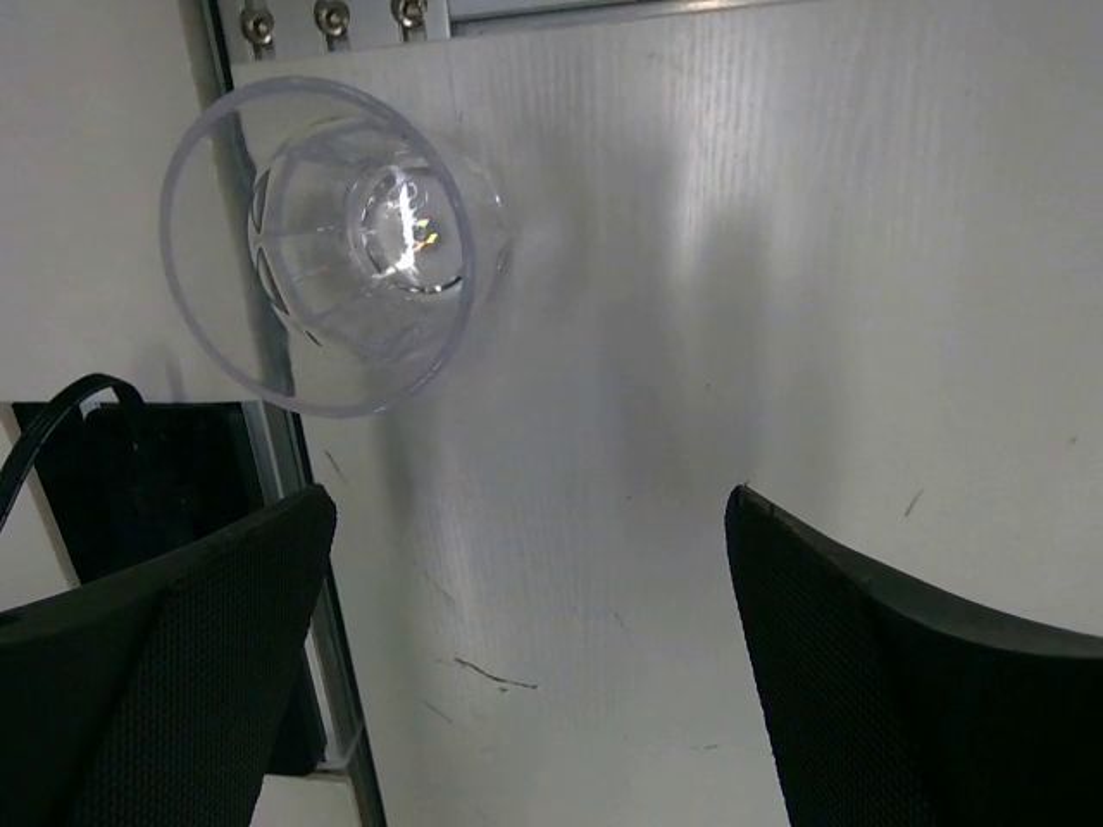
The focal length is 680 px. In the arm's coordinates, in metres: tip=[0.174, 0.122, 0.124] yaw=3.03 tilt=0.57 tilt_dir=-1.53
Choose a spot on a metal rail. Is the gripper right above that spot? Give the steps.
Metal rail: at (261, 433)
Where the gripper would land: (566, 367)
Error right in the picture ≈ -0.128 m
Error up in the picture ≈ -0.033 m
Picture right, in the arm's axes = (cos(yaw), sin(yaw)) = (cos(3.03), sin(3.03)) = (-0.994, 0.111)
Picture up, in the arm's axes = (-sin(yaw), cos(yaw)) = (-0.111, -0.994)
Move = error right * picture right + error up * picture up = -0.128 * (-0.994, 0.111) + (-0.033) * (-0.111, -0.994) = (0.131, 0.019) m
Goal = tip + move = (0.174, 0.122) + (0.131, 0.019) = (0.305, 0.141) m
Distance to move = sqrt(0.131^2 + 0.019^2) = 0.132 m
Lined up (within 0.02 m)? 0.132 >= 0.02, so no
